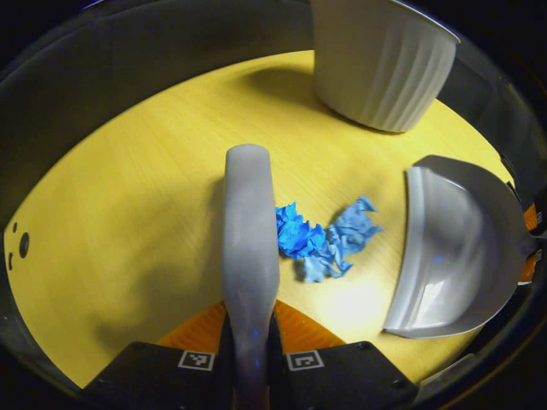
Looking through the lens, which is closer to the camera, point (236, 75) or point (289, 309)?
point (289, 309)

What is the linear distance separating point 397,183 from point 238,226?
0.206 meters

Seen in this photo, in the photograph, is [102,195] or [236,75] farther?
[236,75]

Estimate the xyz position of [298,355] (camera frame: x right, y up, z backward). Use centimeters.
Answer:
(1.4, -7.4, -6.5)

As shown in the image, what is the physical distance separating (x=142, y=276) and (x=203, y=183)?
12.6cm

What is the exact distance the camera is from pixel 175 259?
6.44 inches

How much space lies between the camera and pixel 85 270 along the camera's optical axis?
143 mm

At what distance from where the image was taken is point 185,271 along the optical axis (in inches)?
6.28

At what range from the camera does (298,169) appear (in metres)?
0.214

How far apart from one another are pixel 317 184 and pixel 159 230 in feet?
0.556

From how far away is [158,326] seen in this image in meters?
0.131

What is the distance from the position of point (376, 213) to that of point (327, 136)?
0.124 meters

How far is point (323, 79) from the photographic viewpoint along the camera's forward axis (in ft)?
0.697

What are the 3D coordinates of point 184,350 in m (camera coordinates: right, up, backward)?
(-0.037, -0.074, -0.061)

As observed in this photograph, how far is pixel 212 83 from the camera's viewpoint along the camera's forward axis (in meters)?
0.297

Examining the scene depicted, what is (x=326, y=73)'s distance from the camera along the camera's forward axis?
19.7 cm

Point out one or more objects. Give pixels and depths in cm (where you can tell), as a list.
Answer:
- dustpan (456, 245)
- broom (247, 232): 11.5 cm
- wads (323, 238): 16.0 cm
- bin (377, 61)

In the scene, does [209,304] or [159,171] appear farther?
[159,171]
